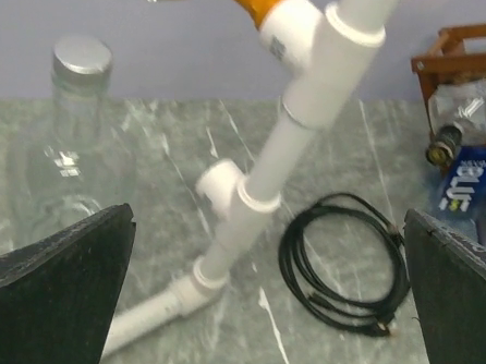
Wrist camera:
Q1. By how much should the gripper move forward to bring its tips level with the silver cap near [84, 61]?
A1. 13.5 centimetres.

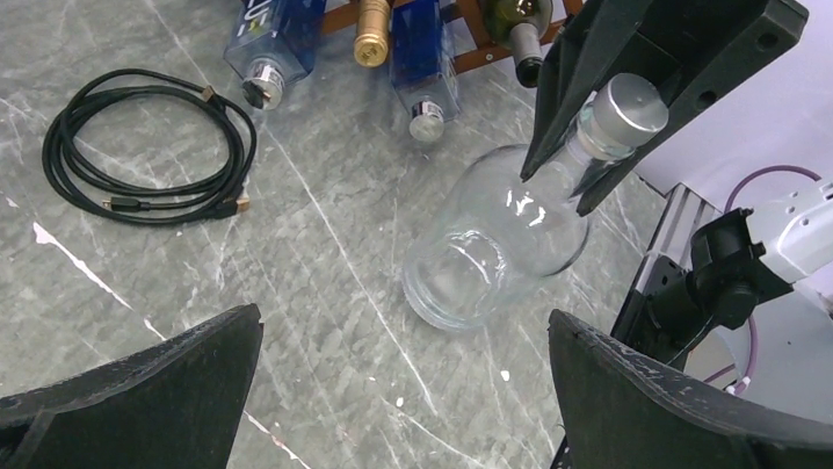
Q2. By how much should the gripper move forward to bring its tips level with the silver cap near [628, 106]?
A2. 11.8 centimetres.

